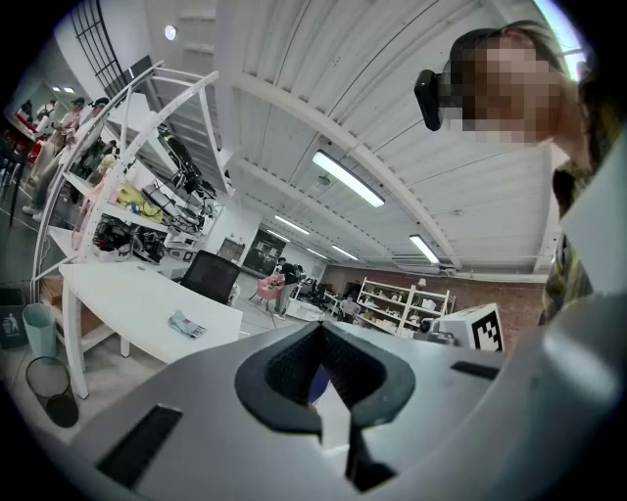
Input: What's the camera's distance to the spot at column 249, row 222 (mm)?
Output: It's roughly 4707 mm from the lens.
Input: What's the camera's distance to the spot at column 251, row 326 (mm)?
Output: It's roughly 2298 mm from the lens.
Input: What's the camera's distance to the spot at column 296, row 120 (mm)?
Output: It's roughly 1579 mm from the lens.
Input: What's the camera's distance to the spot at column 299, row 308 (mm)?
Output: It's roughly 3659 mm from the lens.
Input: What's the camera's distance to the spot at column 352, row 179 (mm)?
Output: It's roughly 1797 mm from the lens.
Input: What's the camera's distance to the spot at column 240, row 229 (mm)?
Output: It's roughly 4605 mm from the lens.
